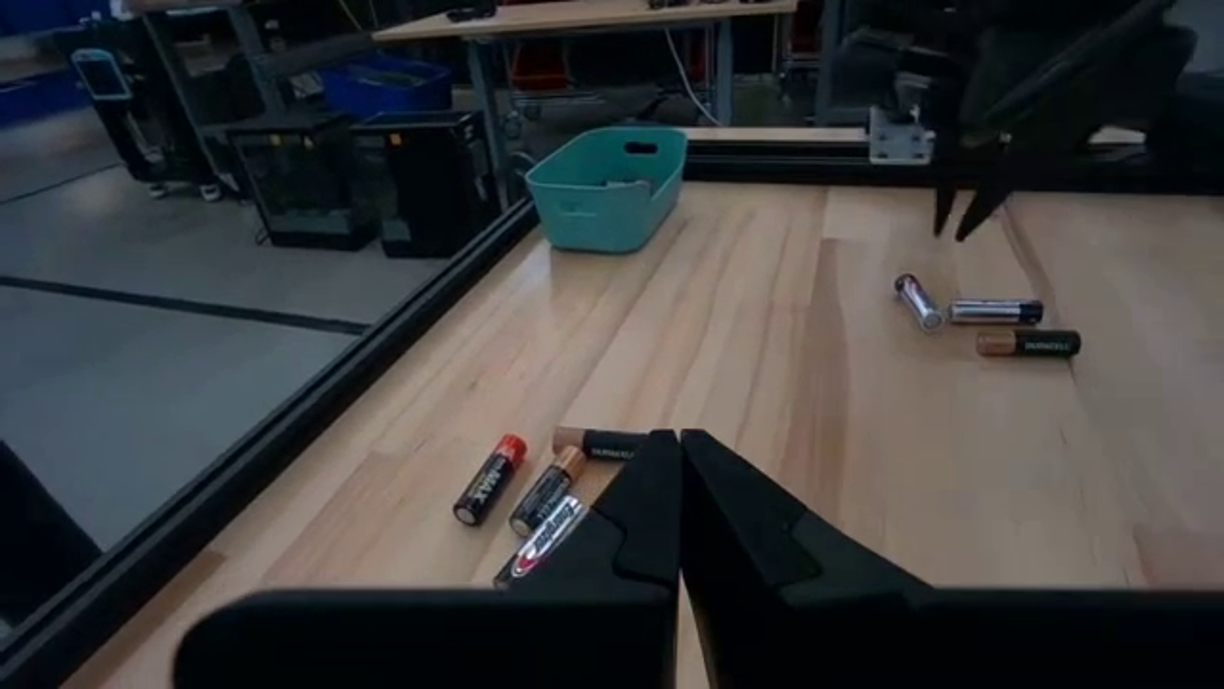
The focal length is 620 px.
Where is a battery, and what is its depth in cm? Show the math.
Position in the image: (490, 481)
Opposite edges: (462, 521), (520, 439)
Apparent size = √((520 - 462)² + (521 - 439)²) = 100 px
Actual size ≈ 4.9 cm
Depth = focal length × actual size / apparent size = 620 × 4.9 / 100 = 30.4 cm
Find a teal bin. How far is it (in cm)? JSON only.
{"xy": [618, 201], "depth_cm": 46.7}
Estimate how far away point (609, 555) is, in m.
0.06
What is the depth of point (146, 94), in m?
3.17
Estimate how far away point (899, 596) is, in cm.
3.8
